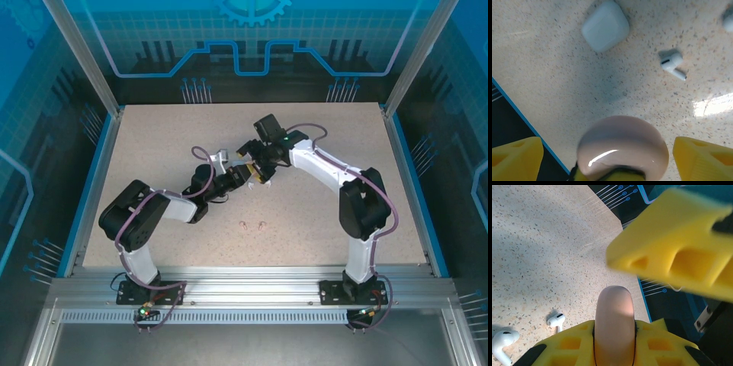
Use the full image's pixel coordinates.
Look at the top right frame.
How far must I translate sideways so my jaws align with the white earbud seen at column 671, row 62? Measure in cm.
For the white earbud seen at column 671, row 62: 6.6 cm to the right.
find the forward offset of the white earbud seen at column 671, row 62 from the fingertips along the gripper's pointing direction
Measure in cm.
Approximately 8.5 cm.
